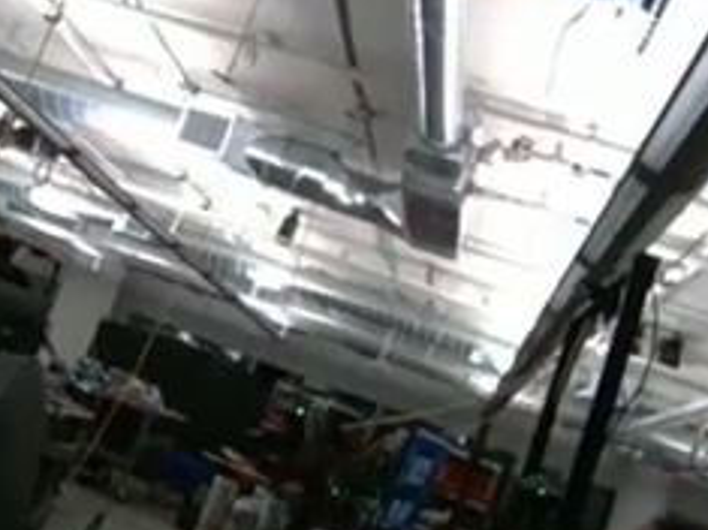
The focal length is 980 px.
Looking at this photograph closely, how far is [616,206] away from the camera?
3.271 metres

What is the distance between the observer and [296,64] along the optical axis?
4.994 metres

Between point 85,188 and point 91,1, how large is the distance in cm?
137.4

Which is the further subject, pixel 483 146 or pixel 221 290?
pixel 221 290

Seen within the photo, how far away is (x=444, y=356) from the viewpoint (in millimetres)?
5997

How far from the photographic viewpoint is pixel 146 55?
5.443 metres

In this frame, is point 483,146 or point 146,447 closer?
point 483,146

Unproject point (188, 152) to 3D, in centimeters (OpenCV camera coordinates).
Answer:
(-103.2, -69.7, 593.0)

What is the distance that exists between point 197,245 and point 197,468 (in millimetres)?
1365

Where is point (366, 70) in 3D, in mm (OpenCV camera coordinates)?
(47, -958, 4802)

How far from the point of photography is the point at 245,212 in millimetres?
6120

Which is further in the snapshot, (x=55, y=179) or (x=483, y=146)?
(x=55, y=179)

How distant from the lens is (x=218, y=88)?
5.581 metres

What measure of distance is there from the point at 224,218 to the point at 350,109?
1276 millimetres

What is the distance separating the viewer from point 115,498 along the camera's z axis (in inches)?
225.50

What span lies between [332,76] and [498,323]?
1.954m

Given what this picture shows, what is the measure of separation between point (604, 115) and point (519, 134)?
1.743ft

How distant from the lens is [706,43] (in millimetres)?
2266

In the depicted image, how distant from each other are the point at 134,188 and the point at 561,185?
268.6cm

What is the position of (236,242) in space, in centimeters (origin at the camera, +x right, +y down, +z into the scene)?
(-75.1, -14.4, 608.9)

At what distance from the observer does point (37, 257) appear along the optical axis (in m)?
5.839
